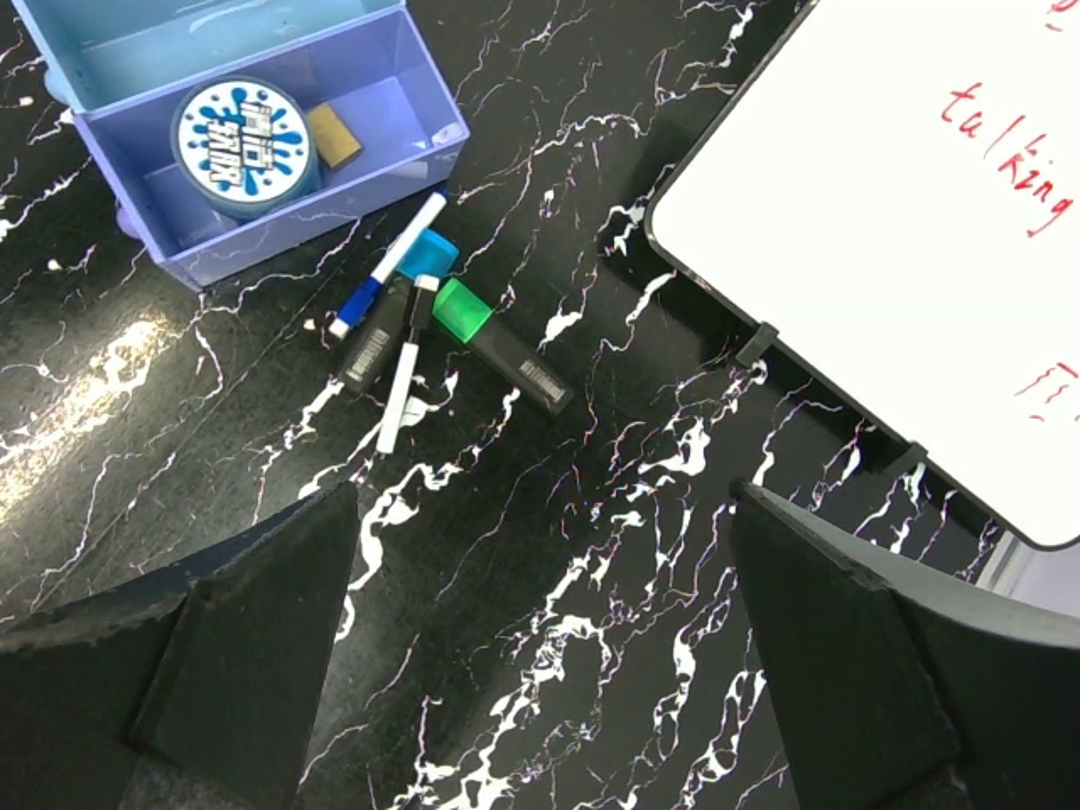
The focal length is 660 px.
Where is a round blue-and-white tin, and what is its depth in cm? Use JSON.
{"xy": [245, 139], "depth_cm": 31.7}
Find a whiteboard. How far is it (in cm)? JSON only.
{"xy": [945, 221], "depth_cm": 39.3}
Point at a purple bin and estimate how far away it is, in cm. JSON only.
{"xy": [340, 206], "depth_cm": 36.3}
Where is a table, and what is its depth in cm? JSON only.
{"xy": [642, 559], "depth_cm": 44.3}
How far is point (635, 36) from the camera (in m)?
0.453
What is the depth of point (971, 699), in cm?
6.5
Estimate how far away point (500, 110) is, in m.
0.427
